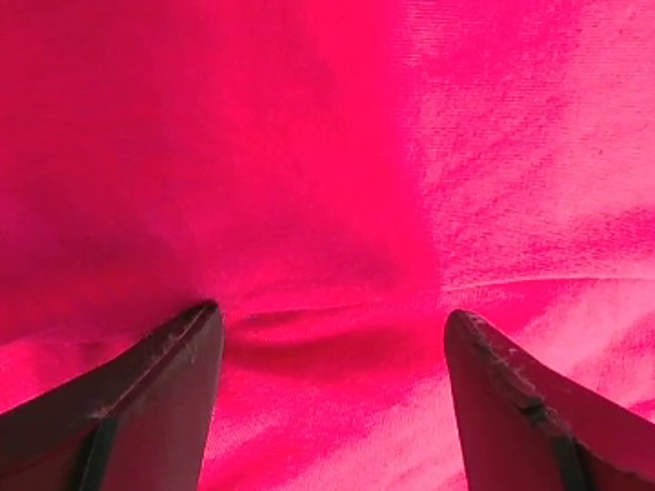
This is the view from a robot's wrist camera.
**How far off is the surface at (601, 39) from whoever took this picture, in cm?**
14.1 centimetres.

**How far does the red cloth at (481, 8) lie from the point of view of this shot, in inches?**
5.2 inches.

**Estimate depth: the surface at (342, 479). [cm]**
19.3 centimetres.

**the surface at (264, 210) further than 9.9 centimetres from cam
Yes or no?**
Yes.

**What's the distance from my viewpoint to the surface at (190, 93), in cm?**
12.6 centimetres.

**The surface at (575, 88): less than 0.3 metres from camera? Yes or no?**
Yes.

